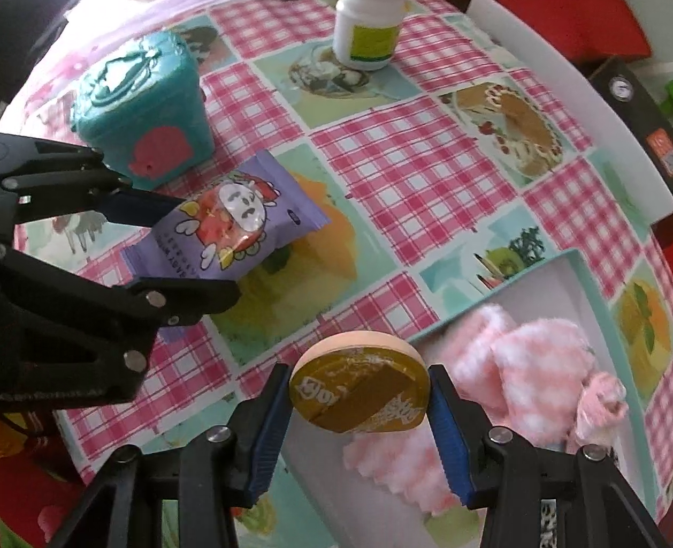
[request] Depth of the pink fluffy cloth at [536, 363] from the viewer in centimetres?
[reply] 12.9
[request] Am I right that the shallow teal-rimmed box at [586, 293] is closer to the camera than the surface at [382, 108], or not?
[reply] yes
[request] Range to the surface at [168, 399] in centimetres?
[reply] 16.8
